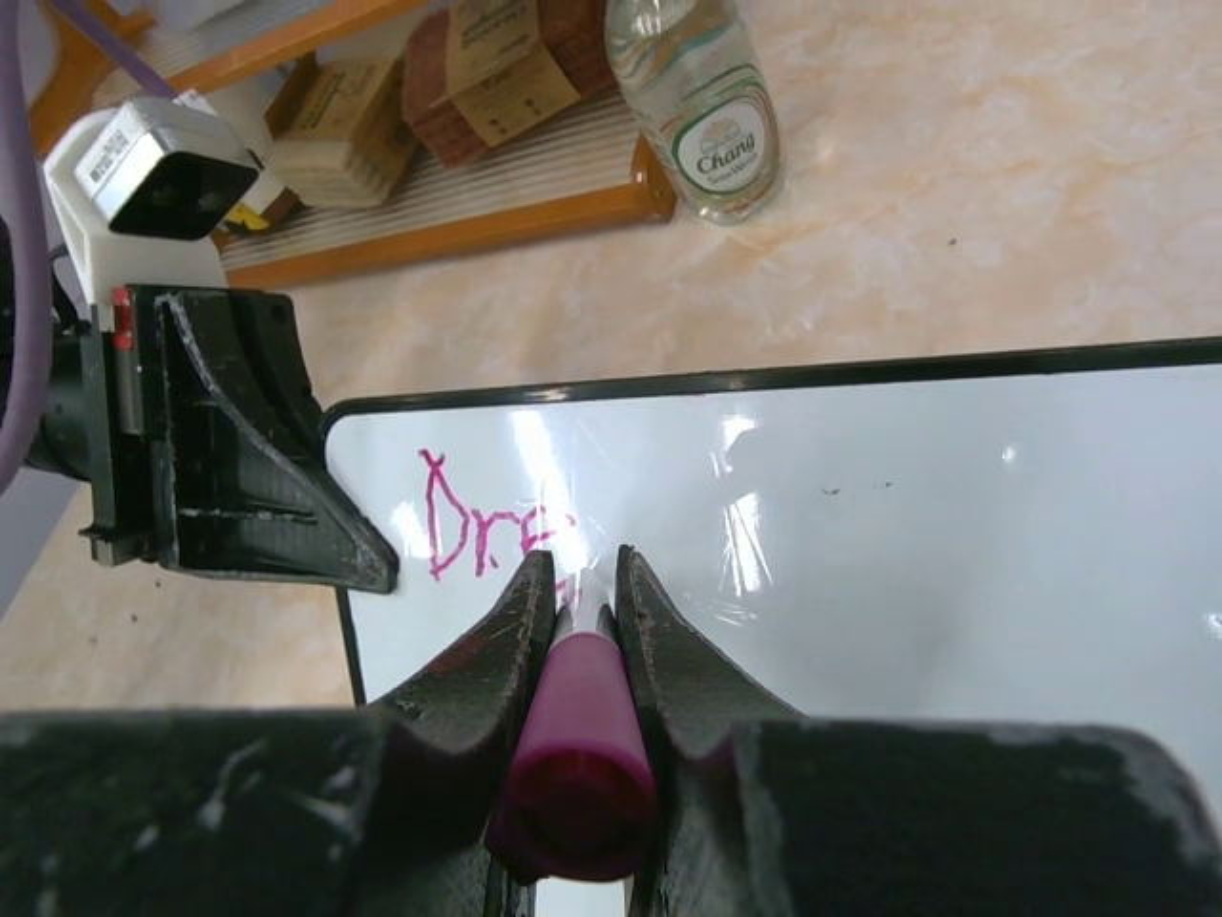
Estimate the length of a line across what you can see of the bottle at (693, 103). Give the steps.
True size ≈ 6.1 cm
Opposite edges: (641, 122), (762, 80)
Size in the image = sqrt((762 - 641)^2 + (122 - 80)^2) = 128 px
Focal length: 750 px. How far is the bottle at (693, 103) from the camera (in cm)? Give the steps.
Depth = focal length * true size / size in the image = 750 * 6.1 / 128 = 35.7 cm
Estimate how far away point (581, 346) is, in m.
0.443
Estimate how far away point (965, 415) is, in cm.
17.7
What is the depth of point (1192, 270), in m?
0.300
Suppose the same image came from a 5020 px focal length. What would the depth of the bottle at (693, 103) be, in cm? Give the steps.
Depth = focal length * true size / size in the image = 5020 * 6.1 / 128 = 239.2 cm
